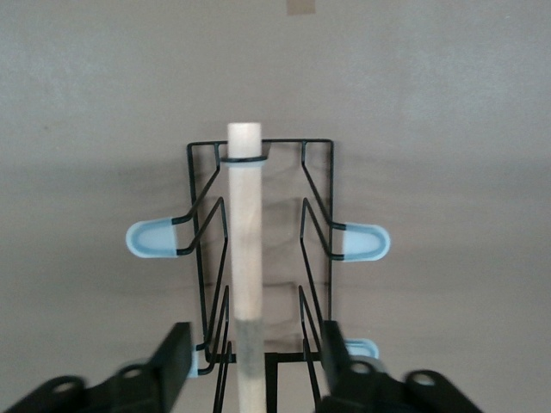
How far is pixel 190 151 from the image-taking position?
0.307 m

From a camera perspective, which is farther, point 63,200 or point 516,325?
point 516,325

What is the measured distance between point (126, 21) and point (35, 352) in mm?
351

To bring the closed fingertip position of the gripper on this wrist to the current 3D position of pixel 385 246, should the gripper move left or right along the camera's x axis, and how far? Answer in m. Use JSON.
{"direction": "right", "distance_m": 0.066}

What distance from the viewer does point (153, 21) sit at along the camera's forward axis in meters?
0.281

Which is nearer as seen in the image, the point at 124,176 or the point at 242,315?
the point at 242,315

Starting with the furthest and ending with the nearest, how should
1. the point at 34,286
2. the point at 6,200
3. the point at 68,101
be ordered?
the point at 34,286
the point at 6,200
the point at 68,101

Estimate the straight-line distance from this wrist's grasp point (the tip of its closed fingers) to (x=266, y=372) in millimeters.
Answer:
231

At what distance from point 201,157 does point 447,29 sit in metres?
0.241

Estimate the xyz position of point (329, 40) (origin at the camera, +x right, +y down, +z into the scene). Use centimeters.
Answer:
(4.4, -14.6, 28.5)

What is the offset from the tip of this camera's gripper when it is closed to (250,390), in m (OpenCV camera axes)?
(-0.004, 0.029, 0.005)

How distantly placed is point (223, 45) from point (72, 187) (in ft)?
0.635

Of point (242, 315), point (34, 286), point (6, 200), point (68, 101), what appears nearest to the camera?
point (242, 315)

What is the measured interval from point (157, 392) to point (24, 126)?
0.302 m

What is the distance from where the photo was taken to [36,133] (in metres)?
0.303

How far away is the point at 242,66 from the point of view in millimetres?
290

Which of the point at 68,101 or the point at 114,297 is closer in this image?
the point at 68,101

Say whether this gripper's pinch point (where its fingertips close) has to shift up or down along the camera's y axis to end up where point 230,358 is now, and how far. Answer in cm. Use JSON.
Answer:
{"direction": "down", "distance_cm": 9.8}

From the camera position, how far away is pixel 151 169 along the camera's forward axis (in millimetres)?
312

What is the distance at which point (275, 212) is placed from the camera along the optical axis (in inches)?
12.68

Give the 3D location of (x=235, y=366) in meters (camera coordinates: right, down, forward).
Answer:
(-0.047, 0.172, 0.365)

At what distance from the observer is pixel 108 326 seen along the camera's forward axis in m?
0.352

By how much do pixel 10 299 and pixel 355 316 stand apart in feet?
1.183

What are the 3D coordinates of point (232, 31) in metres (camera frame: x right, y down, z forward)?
(-0.039, -0.153, 0.283)

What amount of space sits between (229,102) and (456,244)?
0.850ft

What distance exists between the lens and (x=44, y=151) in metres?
0.307

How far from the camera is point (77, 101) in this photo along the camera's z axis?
29.7 cm
